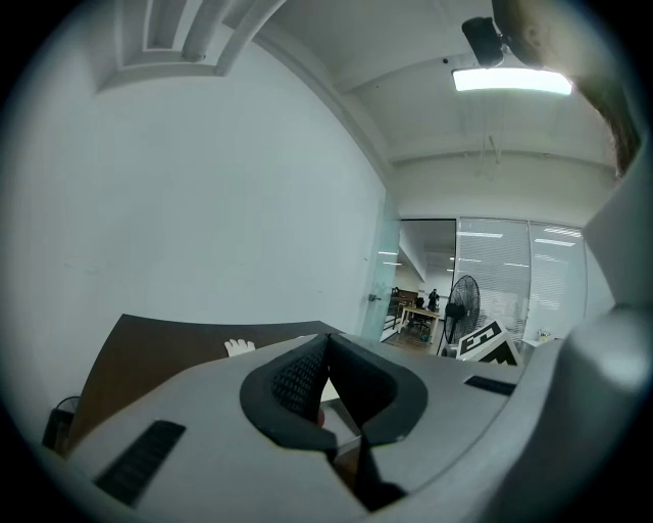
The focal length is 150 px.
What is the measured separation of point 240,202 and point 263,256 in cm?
30.7

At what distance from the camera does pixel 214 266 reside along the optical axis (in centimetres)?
62.5

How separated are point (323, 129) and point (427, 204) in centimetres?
230.1

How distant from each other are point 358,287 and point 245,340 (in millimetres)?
1267

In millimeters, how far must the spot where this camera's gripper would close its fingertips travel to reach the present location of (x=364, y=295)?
1765

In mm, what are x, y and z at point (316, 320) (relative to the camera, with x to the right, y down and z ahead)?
(-84, 466, 1176)

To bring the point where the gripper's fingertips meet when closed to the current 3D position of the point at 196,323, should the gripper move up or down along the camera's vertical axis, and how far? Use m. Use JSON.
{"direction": "down", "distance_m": 0.238}

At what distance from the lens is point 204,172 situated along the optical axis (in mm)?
518

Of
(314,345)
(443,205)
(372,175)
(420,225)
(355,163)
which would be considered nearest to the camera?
(314,345)

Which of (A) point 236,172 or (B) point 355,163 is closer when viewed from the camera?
(A) point 236,172

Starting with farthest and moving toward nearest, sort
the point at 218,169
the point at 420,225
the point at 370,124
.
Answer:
the point at 420,225 → the point at 370,124 → the point at 218,169

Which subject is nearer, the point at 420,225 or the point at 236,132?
the point at 236,132

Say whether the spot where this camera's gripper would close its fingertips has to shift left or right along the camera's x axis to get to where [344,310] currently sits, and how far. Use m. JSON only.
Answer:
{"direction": "right", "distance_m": 0.157}

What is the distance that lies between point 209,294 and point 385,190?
2.291 meters

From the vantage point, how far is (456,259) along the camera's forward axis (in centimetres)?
202.1

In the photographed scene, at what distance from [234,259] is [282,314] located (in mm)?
454

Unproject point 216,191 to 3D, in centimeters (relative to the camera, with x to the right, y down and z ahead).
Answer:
(-50.3, -31.8, 58.0)

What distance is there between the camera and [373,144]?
2.137 m

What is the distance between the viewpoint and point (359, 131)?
5.896 feet

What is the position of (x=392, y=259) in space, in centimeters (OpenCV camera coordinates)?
(102.4, -2.3, 233.4)

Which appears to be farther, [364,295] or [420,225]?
[420,225]

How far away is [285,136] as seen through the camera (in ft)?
2.555

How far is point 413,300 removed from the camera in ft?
12.902

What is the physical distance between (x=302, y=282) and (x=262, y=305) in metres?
0.311

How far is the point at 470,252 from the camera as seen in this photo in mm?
1895

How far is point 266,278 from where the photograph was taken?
83.7cm

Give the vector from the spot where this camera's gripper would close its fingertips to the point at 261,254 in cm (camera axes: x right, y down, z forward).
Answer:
(-36.5, -8.9, 69.1)
